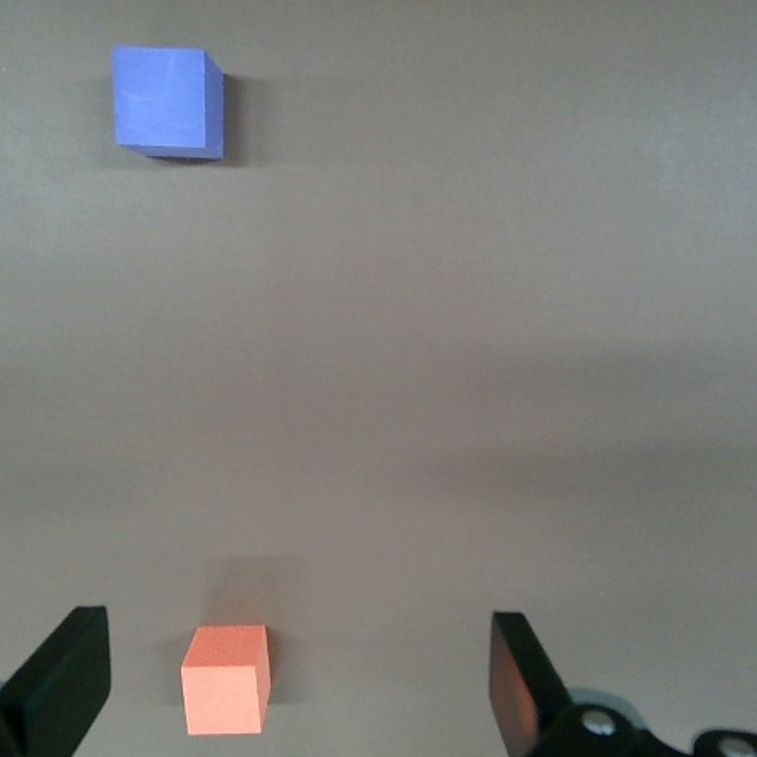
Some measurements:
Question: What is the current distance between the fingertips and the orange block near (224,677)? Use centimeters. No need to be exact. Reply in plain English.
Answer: Distance from the fingertips to the orange block near (224,677): 40 cm.

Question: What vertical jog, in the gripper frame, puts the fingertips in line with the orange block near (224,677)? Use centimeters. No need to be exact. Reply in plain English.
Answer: For the arm to point straight at the orange block near (224,677), its up/down shift in the gripper's frame is 21 cm down.

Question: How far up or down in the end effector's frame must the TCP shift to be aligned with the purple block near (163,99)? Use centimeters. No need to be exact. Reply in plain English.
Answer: In the gripper frame, the vertical correction needed to align with the purple block near (163,99) is 21 cm up.

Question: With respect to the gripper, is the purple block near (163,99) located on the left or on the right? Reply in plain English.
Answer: The lateral correction needed for the purple block near (163,99) is to the left.

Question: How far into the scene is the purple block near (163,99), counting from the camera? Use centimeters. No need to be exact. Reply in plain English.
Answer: The purple block near (163,99) is at a depth of 41 cm.

